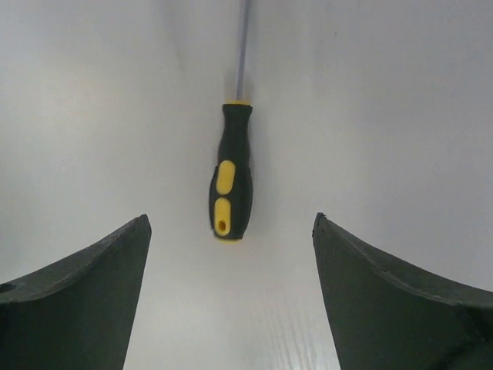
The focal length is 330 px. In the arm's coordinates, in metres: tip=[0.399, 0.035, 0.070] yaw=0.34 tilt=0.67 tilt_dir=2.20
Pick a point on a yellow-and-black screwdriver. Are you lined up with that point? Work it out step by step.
Yellow-and-black screwdriver: at (230, 188)
Where the gripper would land, going straight down: (250, 192)
Gap right in the image ≈ -0.010 m
Gap up in the image ≈ 0.004 m
Image right, in the arm's axes = (cos(yaw), sin(yaw)) = (cos(0.34), sin(0.34)) = (0.943, 0.333)
Image up, in the arm's axes = (-sin(yaw), cos(yaw)) = (-0.333, 0.943)
Move = gap right × image right + gap up × image up = -0.010 × (0.943, 0.333) + 0.004 × (-0.333, 0.943) = (-0.011, 0.000) m
Goal = tip + move = (0.399, 0.035) + (-0.011, 0.000) = (0.388, 0.035) m
Distance to move = √((-0.011)² + 0.000²) = 0.011 m
Lined up (within 0.02 m)? 0.011 < 0.02, so yes
